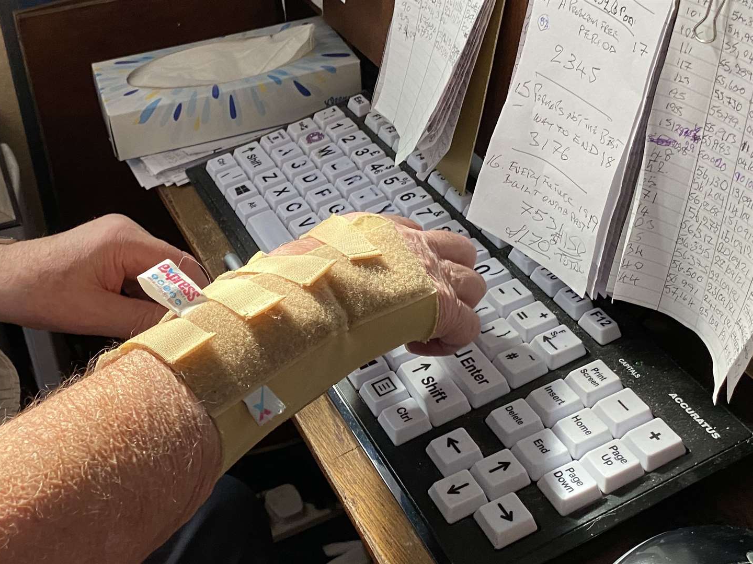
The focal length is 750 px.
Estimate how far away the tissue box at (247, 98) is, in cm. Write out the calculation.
Edges: (101, 113), (357, 59)
Actual span ≈ 30.0 cm
Span in the image = √((357 - 101)² + (113 - 59)²) = 262 px
Depth = focal length · actual span / span in the image = 750 · 30.0 / 262 = 85.9 cm
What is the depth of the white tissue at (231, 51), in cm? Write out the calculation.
Edges: (126, 79), (314, 44)
Actual span ≈ 23.3 cm
Span in the image = √((314 - 126)² + (79 - 44)²) = 191 px
Depth = focal length · actual span / span in the image = 750 · 23.3 / 191 = 91.5 cm
